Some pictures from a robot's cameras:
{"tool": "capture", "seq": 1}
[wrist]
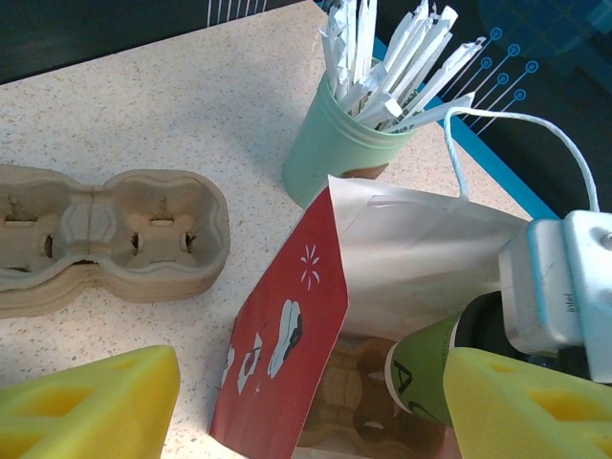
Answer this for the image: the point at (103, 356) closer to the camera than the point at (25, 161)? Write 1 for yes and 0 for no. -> 1
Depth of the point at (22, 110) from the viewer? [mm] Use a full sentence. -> The estimated depth of the point at (22, 110) from the camera is 402mm.
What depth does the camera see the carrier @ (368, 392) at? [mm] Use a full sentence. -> In camera coordinates, the carrier @ (368, 392) has a depth of 348mm.
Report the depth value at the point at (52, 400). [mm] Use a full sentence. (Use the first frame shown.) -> The distance between the lens and the point at (52, 400) is 69mm.
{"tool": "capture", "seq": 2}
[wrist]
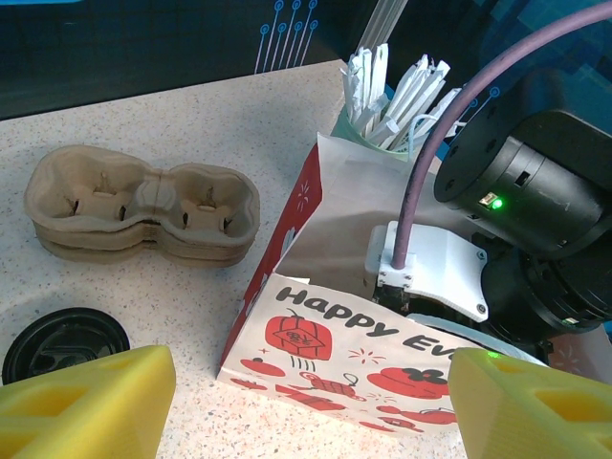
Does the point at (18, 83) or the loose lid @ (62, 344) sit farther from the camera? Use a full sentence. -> Of the point at (18, 83) and the loose lid @ (62, 344), the one sitting further away is the point at (18, 83).
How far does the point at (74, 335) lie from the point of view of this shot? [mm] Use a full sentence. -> The distance from the camera to the point at (74, 335) comes out to 328mm.
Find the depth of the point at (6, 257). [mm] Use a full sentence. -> The distance between the lens and the point at (6, 257) is 384mm.
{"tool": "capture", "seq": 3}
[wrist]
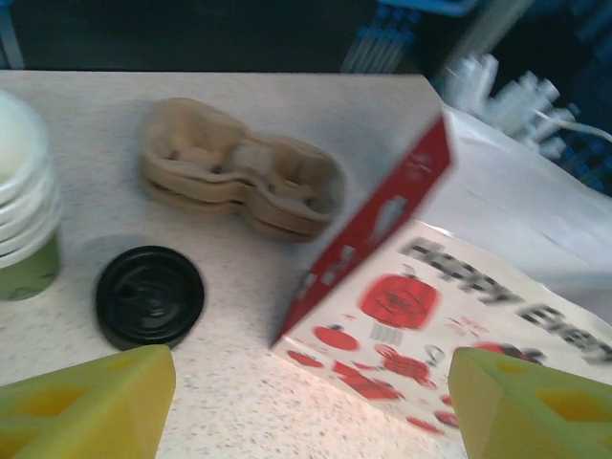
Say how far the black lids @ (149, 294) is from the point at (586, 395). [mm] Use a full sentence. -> In the real scene, the black lids @ (149, 294) and the point at (586, 395) are separated by 324mm, point to point.
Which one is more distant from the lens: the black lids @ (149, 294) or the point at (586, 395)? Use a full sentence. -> Depth comparison of the black lids @ (149, 294) and the point at (586, 395): the farther is the black lids @ (149, 294).
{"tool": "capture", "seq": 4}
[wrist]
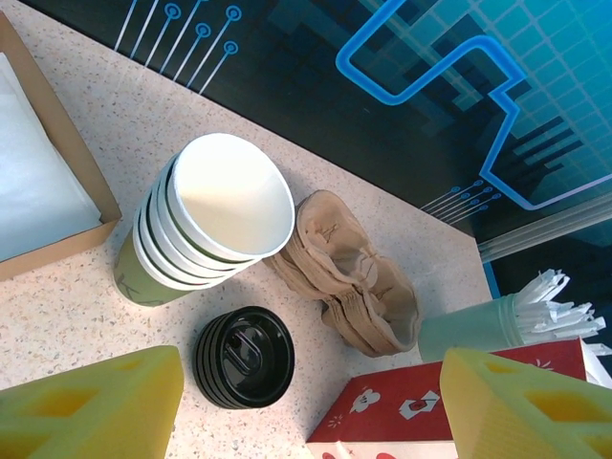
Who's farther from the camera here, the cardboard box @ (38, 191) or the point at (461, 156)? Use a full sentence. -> Comparing the point at (461, 156) and the cardboard box @ (38, 191), the more distant object is the point at (461, 156).
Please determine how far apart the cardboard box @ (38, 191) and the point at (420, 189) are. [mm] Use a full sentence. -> The point at (420, 189) lies at a distance from the cardboard box @ (38, 191) of about 613mm.
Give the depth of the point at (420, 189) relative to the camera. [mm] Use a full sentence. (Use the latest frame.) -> The point at (420, 189) sits 726mm from the camera.
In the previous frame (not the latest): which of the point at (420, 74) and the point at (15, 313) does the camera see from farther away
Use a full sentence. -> Between the point at (420, 74) and the point at (15, 313), the one lying at greater depth is the point at (420, 74).
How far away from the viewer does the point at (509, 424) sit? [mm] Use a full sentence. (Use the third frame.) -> From the lens, the point at (509, 424) is about 66mm away.
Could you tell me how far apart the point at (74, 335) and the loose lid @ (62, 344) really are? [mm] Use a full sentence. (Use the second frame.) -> The direct distance between the point at (74, 335) and the loose lid @ (62, 344) works out to 11mm.
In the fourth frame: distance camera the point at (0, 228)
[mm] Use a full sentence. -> The depth of the point at (0, 228) is 284mm.
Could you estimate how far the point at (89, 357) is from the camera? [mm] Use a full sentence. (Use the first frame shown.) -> As far as I can tell, the point at (89, 357) is 321mm from the camera.
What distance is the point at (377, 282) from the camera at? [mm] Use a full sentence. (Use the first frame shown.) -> The picture puts the point at (377, 282) at a depth of 247mm.
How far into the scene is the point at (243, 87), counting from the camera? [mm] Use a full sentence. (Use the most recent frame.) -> The z-distance from the camera to the point at (243, 87) is 505mm.
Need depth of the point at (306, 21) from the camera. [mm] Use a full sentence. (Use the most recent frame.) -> The depth of the point at (306, 21) is 431mm.
